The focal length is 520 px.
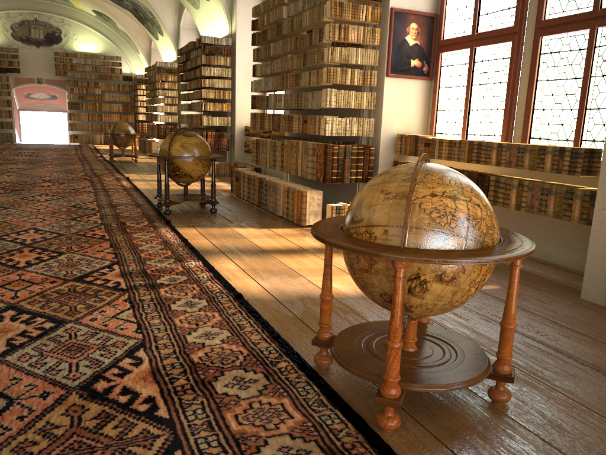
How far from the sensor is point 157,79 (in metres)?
21.5

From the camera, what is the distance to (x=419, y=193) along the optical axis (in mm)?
2749

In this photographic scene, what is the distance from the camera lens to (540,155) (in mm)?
5823

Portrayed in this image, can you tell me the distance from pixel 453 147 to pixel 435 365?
4689mm

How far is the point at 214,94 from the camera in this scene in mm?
14862

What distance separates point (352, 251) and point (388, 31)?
20.6 ft

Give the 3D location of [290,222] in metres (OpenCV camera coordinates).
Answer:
(-0.21, -0.25, 8.53)

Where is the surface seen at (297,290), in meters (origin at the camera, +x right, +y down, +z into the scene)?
(-0.05, 0.51, 5.08)

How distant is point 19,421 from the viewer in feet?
8.92

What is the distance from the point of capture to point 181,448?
254cm

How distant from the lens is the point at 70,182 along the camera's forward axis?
12.4m

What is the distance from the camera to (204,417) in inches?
111

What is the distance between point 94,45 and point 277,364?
30.4 m

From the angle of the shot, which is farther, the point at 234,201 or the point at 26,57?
the point at 26,57

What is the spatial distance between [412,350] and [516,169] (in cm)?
462

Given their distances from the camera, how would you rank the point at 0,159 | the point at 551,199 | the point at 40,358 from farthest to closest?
1. the point at 0,159
2. the point at 551,199
3. the point at 40,358

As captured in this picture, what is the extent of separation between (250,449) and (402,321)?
1065 mm

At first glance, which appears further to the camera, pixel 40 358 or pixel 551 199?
pixel 551 199

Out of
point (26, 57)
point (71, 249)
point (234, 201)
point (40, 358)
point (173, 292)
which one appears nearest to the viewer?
point (40, 358)

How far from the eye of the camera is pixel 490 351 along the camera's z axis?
3.86 m

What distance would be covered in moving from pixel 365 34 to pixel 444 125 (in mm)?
1854

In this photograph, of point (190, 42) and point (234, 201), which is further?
point (190, 42)

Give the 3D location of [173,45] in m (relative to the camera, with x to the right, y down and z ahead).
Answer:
(-5.38, -7.99, 21.85)
